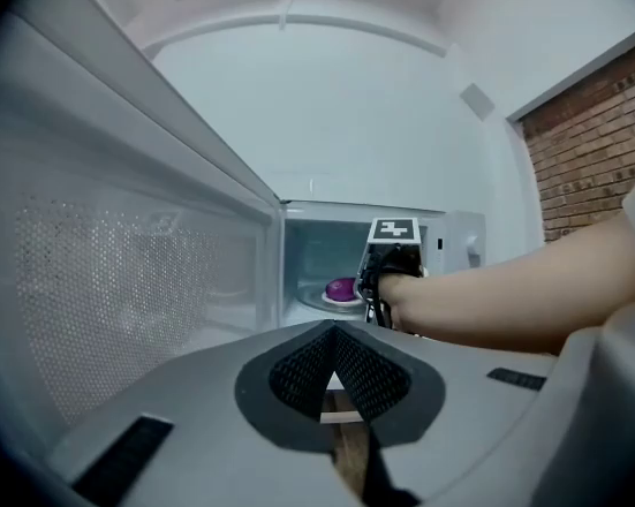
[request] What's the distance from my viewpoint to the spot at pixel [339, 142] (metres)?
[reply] about 0.620 meters
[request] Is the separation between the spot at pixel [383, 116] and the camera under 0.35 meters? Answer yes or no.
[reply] no
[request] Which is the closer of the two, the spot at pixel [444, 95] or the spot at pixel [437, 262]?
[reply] the spot at pixel [437, 262]
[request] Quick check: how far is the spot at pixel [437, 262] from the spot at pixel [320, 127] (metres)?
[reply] about 0.669 meters
